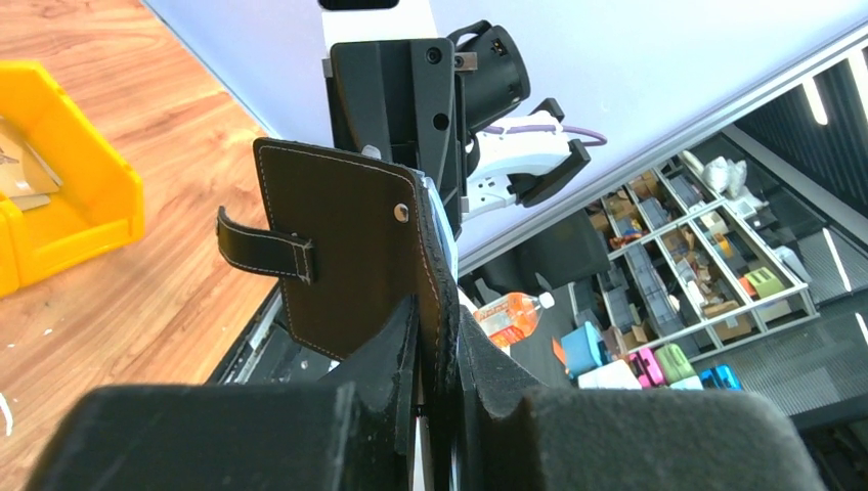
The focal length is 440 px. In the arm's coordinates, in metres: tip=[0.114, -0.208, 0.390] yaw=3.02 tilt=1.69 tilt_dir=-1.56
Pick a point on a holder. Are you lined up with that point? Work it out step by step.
Holder: at (348, 255)
Spot straight below the gripper: below the image
Offset right in the image ~ -0.024 m
Offset up in the image ~ 0.022 m
Image right, in the arm's axes = (cos(yaw), sin(yaw)) = (cos(3.02), sin(3.02)) = (-0.993, 0.121)
Image up, in the arm's axes = (-sin(yaw), cos(yaw)) = (-0.121, -0.993)
Move = offset right * image right + offset up * image up = -0.024 * (-0.993, 0.121) + 0.022 * (-0.121, -0.993) = (0.021, -0.025) m
Goal = tip + move = (0.114, -0.208) + (0.021, -0.025) = (0.135, -0.233) m
Length of the move = sqrt(0.021**2 + (-0.025)**2) = 0.033 m
Lined up (within 0.02 m)? 0.033 >= 0.02, so no
